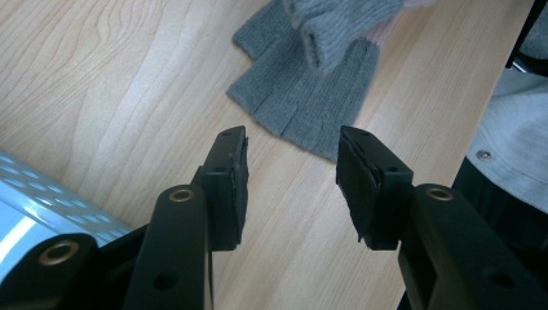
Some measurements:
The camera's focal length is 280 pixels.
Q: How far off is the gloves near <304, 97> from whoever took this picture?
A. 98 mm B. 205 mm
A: B.
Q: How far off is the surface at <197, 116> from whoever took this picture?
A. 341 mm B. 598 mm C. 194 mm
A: C.
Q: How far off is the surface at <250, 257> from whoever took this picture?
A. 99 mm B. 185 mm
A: B.
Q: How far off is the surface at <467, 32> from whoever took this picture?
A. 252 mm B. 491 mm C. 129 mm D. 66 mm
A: A.
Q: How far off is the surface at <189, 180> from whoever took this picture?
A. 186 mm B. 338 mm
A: A.
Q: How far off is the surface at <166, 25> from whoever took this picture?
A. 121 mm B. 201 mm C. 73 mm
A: B.
